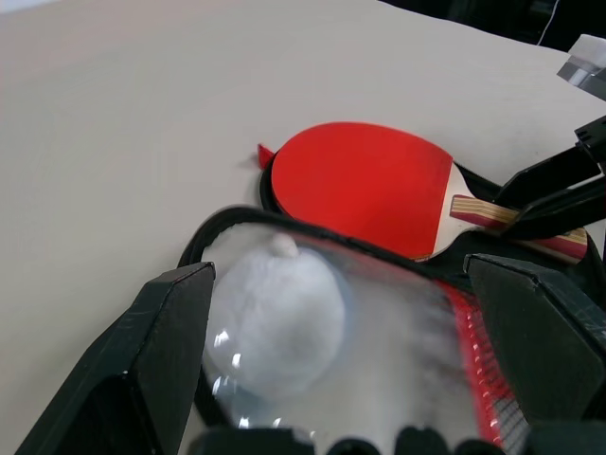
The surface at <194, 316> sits 8.7 centimeters from the camera.
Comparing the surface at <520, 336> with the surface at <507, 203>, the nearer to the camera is the surface at <520, 336>.
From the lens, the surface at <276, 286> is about 15.1 centimeters away.
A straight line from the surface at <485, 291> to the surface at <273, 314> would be 8.6 centimeters long.
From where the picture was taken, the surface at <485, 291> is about 9.5 centimeters away.
